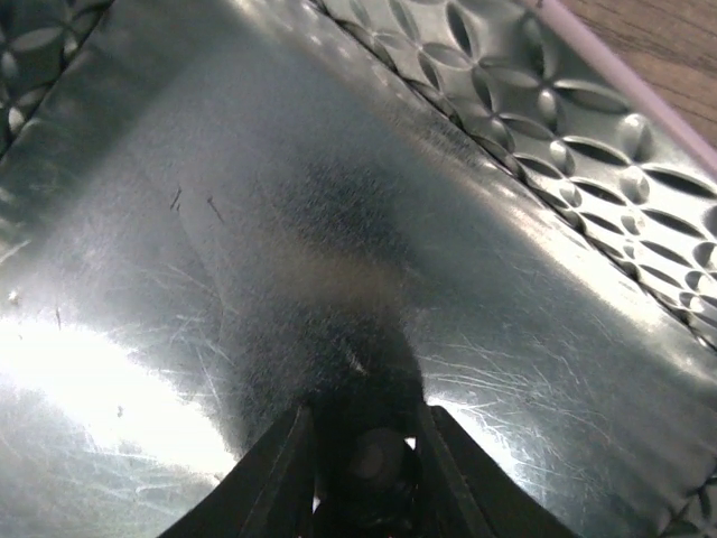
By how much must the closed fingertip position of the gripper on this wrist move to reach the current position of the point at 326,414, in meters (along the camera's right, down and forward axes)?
(-0.009, -0.003, 0.003)

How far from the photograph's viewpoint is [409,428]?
100 millimetres

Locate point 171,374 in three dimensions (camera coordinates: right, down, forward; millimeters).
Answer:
(-41, 22, 94)

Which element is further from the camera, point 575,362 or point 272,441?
point 575,362

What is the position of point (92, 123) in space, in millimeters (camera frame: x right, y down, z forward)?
(-54, -29, 86)

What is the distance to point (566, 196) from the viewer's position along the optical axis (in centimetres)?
8.6

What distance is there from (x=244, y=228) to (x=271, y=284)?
0.043 ft

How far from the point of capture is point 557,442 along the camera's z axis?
10.4 centimetres

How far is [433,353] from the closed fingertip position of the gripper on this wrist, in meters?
0.02

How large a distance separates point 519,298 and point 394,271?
29 millimetres

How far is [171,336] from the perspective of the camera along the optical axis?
0.09m

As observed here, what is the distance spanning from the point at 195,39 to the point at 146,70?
1.1cm

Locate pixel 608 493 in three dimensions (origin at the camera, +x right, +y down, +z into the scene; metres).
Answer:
(0.061, 0.054, 0.107)

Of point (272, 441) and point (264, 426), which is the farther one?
point (264, 426)

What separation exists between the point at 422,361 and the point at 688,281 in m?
0.05

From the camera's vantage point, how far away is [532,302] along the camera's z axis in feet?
0.33

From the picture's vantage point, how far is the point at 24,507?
96mm

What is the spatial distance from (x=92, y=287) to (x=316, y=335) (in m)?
0.05

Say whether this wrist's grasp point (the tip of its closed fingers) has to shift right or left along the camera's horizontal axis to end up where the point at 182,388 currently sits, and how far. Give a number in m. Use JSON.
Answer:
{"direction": "left", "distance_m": 0.040}

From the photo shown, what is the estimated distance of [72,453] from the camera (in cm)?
9.5

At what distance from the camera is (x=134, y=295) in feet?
0.30

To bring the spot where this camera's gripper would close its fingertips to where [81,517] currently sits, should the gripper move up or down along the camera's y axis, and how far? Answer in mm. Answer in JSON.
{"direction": "down", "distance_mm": 20}

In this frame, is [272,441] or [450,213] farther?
[450,213]

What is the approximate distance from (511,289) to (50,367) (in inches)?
3.97

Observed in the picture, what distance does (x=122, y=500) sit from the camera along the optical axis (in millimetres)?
97
